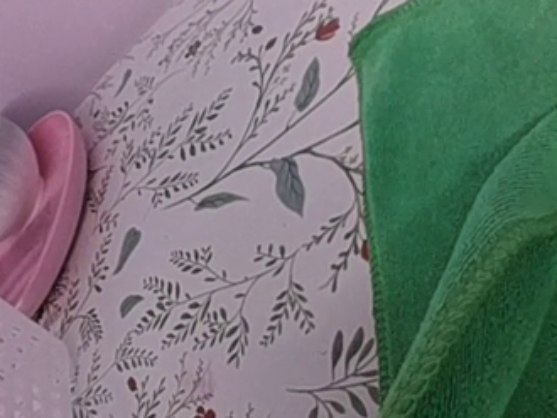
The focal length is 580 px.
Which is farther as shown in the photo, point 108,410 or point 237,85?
point 237,85

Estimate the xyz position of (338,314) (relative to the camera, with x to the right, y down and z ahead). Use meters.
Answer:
(0.023, 0.040, 0.216)

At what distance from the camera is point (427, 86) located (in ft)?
0.720

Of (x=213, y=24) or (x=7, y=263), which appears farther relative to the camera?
(x=7, y=263)

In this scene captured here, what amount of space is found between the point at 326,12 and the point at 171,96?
131 millimetres

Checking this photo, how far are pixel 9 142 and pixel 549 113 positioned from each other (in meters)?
0.392

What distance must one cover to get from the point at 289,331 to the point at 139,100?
0.810 feet

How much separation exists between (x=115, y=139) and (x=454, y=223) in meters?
0.291

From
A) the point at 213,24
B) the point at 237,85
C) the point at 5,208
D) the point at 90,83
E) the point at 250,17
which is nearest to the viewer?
the point at 237,85

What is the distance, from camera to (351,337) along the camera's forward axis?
0.682 feet

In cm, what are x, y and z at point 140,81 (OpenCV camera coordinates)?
(-10.5, -9.6, 42.3)

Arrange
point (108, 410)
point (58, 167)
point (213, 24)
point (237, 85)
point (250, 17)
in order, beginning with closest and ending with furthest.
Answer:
1. point (108, 410)
2. point (237, 85)
3. point (250, 17)
4. point (213, 24)
5. point (58, 167)

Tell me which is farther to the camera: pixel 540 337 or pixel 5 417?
pixel 5 417

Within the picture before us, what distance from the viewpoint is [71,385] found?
33.1 centimetres

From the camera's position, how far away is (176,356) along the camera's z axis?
10.77 inches

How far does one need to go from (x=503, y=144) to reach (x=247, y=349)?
0.442ft

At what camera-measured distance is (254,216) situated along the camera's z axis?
272 millimetres

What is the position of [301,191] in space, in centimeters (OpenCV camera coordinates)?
(1.0, -0.8, 25.5)

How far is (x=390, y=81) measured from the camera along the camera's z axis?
0.762 ft

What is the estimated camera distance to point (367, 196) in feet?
0.735

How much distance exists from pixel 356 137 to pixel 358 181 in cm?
2.2

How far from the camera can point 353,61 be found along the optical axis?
10.27 inches

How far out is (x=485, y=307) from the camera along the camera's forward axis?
0.142 m
